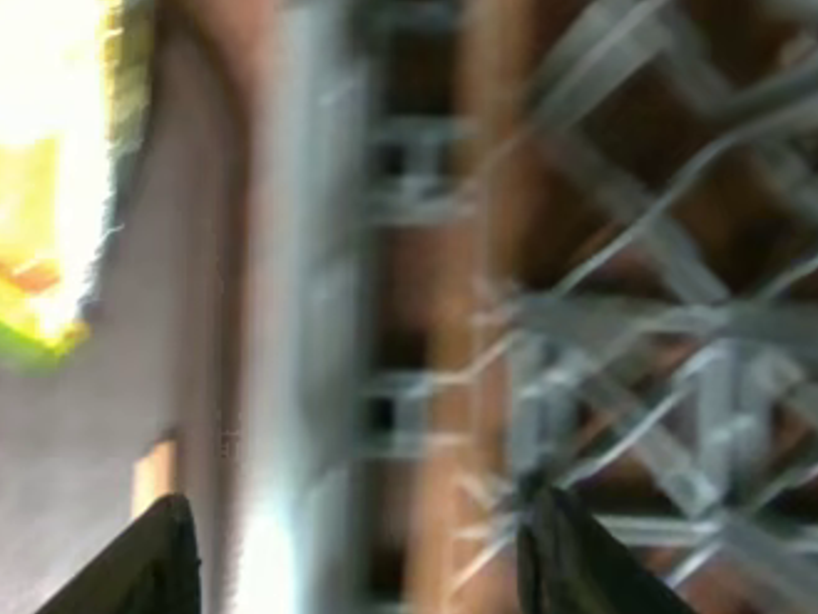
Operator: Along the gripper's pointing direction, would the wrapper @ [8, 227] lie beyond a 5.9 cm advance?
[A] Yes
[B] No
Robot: A
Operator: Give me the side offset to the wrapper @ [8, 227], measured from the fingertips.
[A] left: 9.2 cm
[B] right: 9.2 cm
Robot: A
